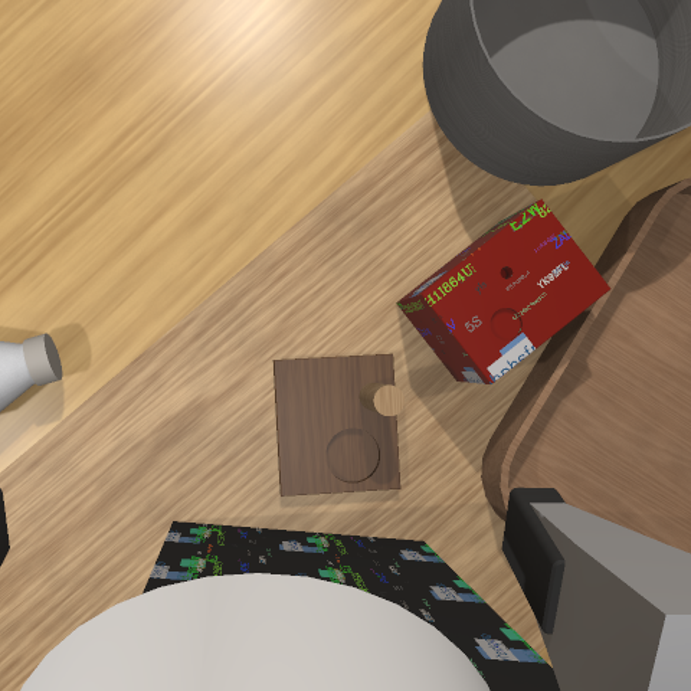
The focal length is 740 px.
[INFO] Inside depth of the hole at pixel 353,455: 0.5 cm
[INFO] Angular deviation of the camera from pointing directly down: 8 deg
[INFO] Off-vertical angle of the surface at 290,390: 90 deg
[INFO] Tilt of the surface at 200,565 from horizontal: 90 deg
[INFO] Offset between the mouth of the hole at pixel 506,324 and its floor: 0.3 cm
